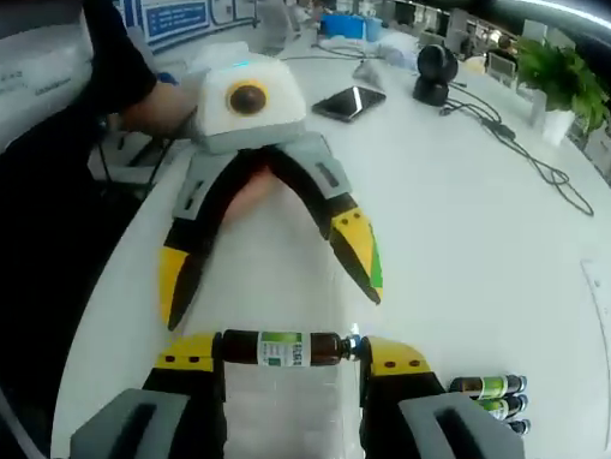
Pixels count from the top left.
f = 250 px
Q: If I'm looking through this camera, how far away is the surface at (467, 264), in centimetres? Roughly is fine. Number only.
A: 20
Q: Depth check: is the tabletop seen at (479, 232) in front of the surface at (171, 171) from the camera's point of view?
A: Yep.
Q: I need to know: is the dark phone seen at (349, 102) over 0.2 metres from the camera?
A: Yep.
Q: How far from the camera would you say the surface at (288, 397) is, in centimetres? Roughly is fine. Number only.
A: 13
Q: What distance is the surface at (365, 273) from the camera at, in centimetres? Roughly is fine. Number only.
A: 13
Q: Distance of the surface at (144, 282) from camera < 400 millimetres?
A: Yep.
